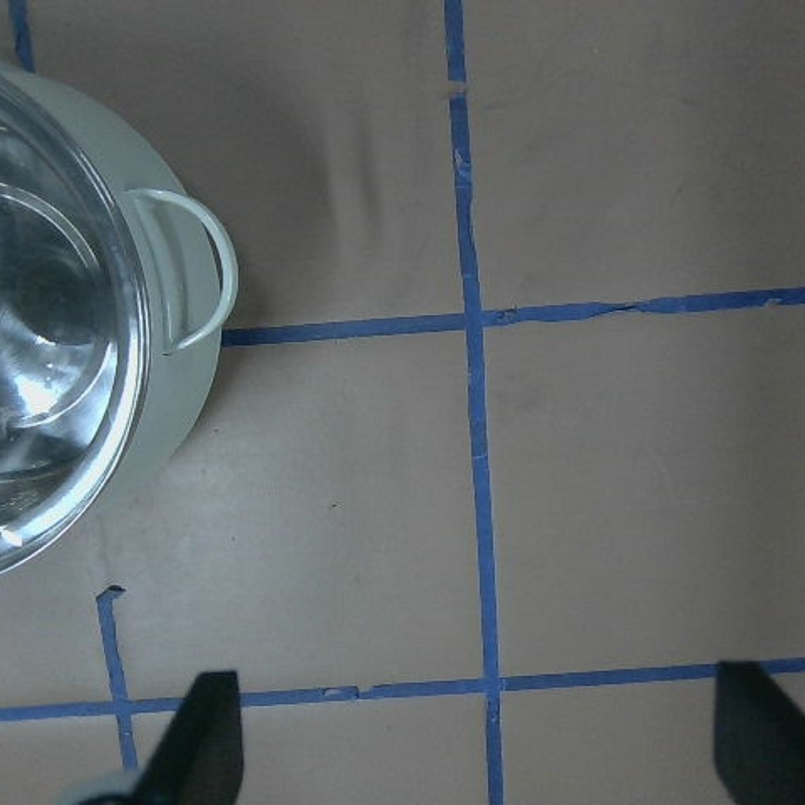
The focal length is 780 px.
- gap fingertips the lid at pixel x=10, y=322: 36.5cm
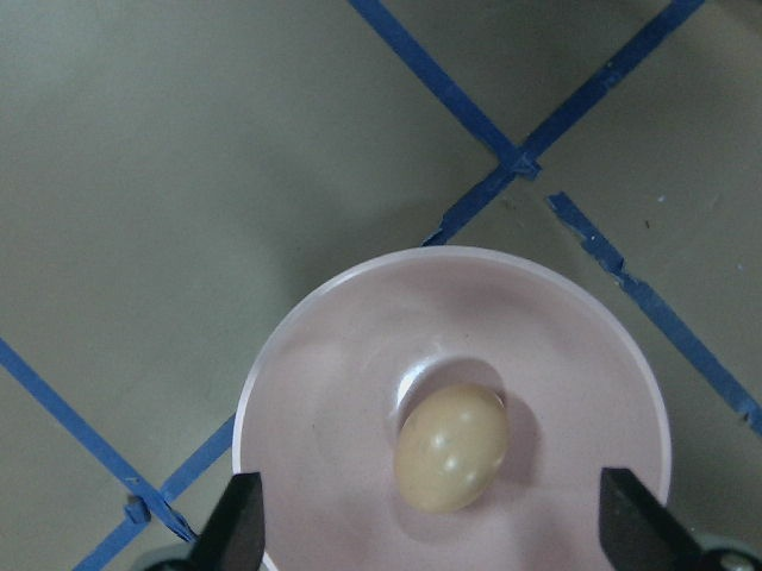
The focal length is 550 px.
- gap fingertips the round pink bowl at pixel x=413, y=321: 9.2cm
